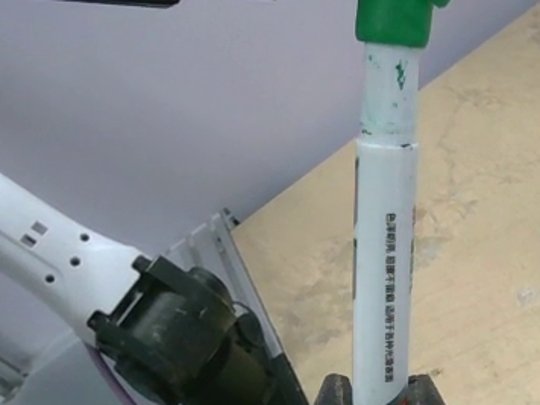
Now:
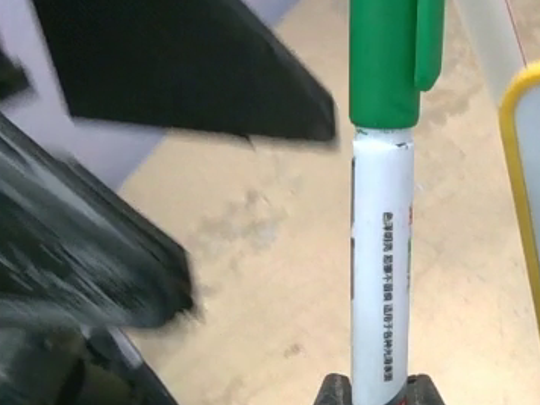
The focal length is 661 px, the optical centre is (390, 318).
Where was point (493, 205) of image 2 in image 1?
out of view
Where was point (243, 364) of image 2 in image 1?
hidden
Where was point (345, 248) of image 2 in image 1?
[506, 280]
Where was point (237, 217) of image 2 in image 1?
hidden
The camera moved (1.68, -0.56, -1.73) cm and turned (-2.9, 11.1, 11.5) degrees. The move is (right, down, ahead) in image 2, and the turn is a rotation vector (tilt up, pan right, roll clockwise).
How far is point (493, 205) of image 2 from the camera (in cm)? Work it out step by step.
Match in image 1: out of view, so can't triangulate
Depth ≈ 47.6 cm
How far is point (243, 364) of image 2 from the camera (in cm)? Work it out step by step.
Match in image 1: hidden, so can't triangulate
Depth ≈ 50.5 cm
